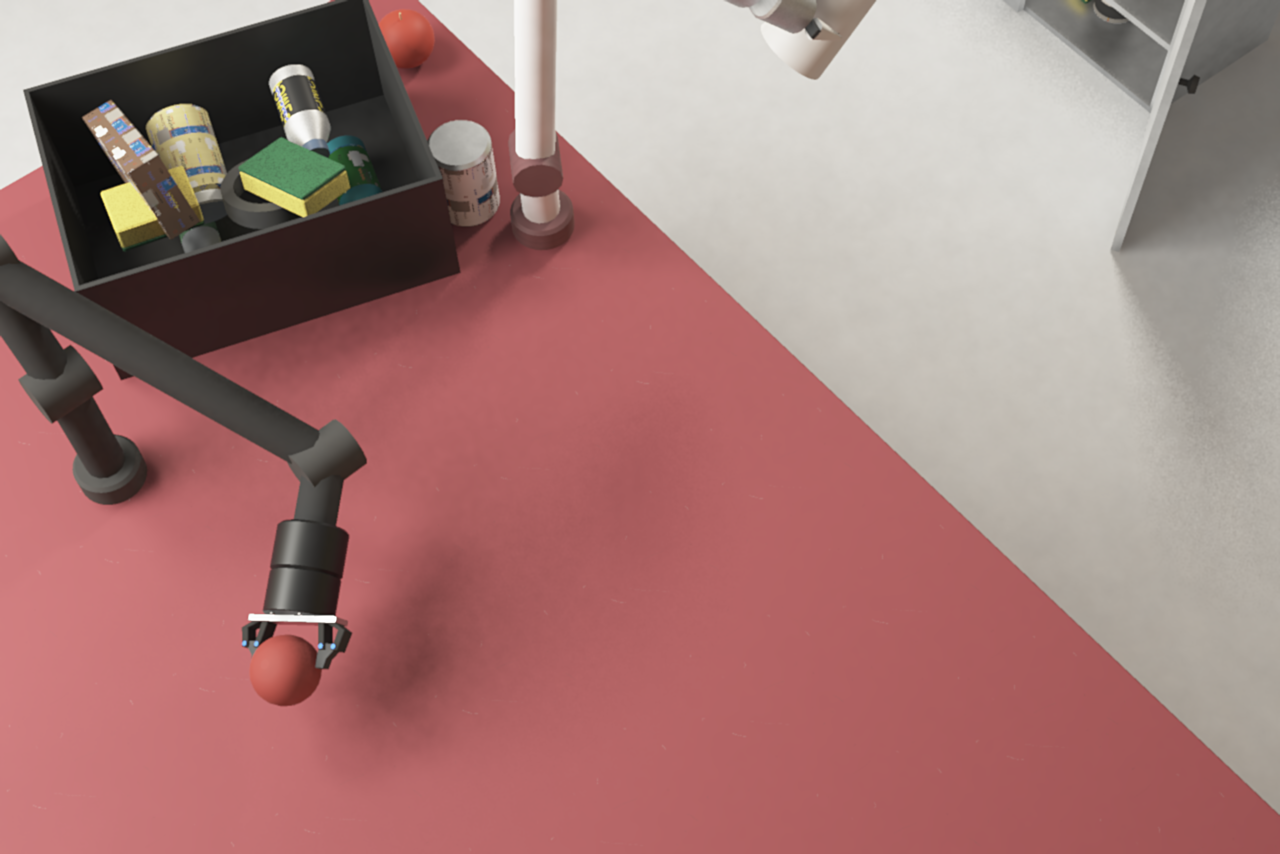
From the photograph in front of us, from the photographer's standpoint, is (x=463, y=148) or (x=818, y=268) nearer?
(x=463, y=148)

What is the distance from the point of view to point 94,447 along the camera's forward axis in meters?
1.777

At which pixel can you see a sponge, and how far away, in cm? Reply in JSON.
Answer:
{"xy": [294, 177], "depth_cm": 187.5}

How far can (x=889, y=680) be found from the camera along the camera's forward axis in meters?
1.722

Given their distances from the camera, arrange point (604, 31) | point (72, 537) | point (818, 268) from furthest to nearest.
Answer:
point (604, 31)
point (818, 268)
point (72, 537)

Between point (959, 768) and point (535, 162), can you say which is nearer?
point (959, 768)

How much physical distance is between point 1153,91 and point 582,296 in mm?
1393

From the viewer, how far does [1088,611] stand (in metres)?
2.438

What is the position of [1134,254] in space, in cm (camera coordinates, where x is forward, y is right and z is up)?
(276.0, 79.0, 27.6)

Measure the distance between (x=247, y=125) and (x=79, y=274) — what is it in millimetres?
357

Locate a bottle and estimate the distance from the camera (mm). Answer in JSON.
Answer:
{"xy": [301, 108], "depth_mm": 1943}

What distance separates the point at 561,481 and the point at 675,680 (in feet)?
0.852

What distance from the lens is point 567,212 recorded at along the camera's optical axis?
1997mm

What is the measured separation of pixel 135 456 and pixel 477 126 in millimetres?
530

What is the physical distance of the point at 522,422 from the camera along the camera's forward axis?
1891 millimetres

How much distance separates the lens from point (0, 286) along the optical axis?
1.611 meters

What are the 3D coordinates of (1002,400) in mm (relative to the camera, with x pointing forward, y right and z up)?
(2623, 551, 40)

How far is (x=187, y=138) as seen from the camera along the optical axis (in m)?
1.942

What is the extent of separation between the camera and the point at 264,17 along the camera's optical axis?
3081mm
